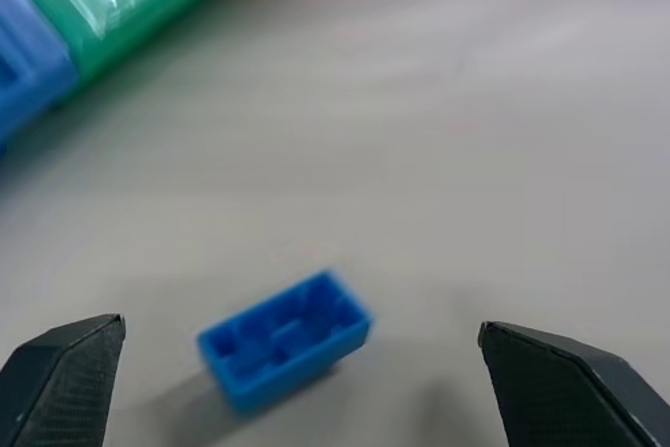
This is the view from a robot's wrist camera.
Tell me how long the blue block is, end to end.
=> The span of the blue block along its longest direction is 33 millimeters.
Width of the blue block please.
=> The width across the blue block works out to 20 millimeters.
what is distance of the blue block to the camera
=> The camera's distance to the blue block comes out to 112 millimeters.
